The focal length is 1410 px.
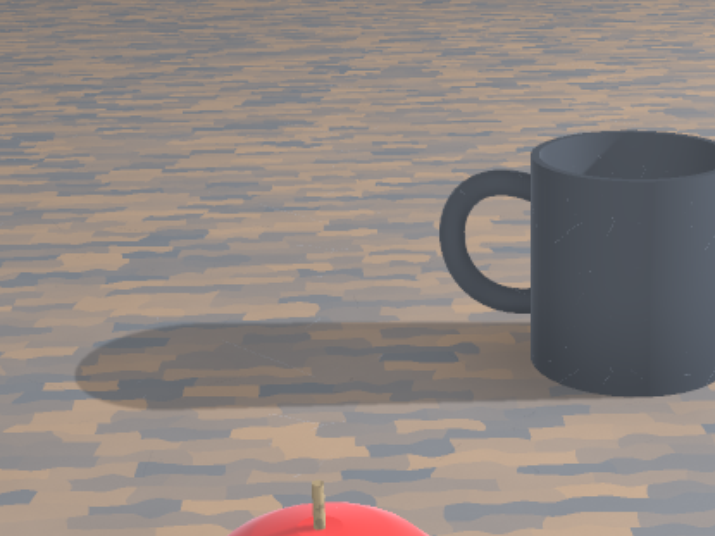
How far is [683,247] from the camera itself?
0.481 meters

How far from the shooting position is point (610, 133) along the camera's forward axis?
0.540 m

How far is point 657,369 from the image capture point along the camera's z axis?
0.494 meters

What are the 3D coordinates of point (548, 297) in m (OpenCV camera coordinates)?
(0.069, 0.011, 0.507)

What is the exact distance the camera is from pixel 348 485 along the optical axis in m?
0.445

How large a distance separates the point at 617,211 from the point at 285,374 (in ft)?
0.458

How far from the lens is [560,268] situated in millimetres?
497

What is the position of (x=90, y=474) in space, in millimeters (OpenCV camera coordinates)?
(-85, 66, 459)

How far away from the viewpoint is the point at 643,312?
48.7 cm

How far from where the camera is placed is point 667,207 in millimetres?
475

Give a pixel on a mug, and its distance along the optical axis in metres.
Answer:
(617, 259), 0.483 metres

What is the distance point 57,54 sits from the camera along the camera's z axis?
3.936ft

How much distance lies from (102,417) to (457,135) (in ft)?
1.411
